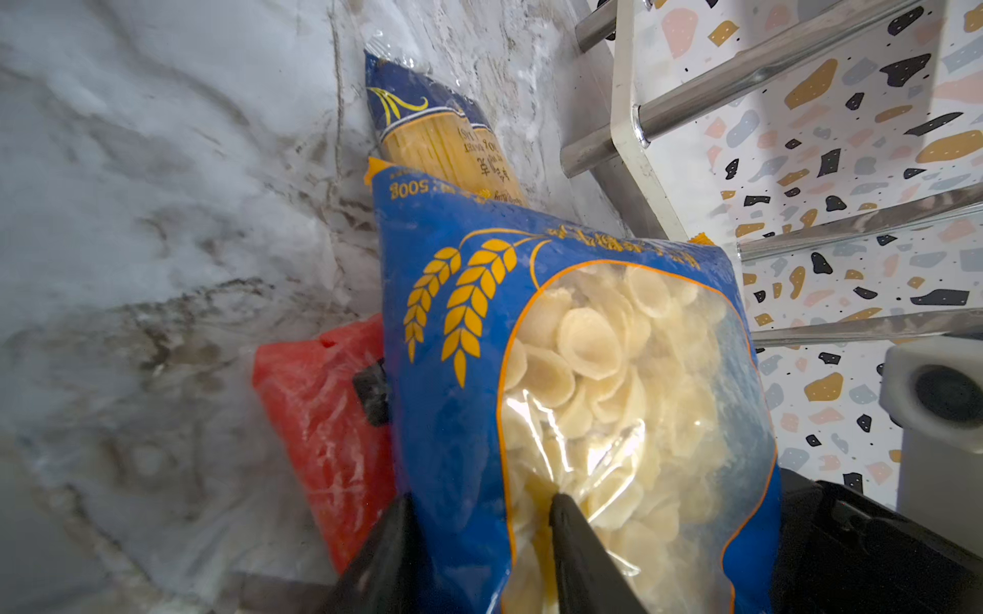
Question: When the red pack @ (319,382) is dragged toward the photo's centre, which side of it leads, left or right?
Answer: right

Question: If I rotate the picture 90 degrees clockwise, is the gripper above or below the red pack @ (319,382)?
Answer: below

